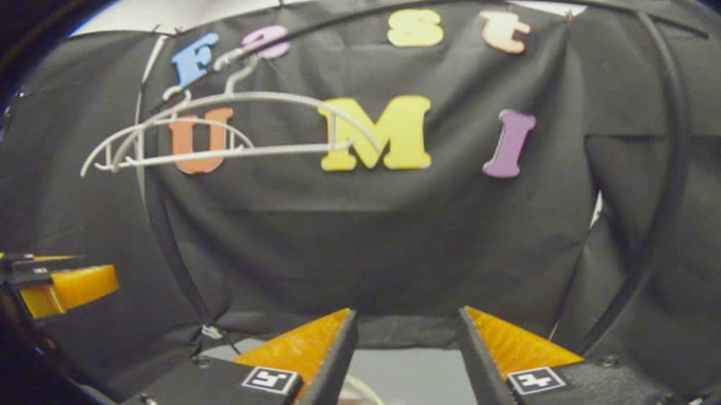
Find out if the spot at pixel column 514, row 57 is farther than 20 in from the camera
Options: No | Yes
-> Yes
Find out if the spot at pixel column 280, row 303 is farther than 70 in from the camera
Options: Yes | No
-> No
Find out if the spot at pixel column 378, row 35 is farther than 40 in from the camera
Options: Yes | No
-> No
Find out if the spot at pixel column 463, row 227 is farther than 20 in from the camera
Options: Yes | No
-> Yes
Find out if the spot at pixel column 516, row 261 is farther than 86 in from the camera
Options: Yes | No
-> No
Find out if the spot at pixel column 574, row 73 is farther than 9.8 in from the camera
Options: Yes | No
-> Yes
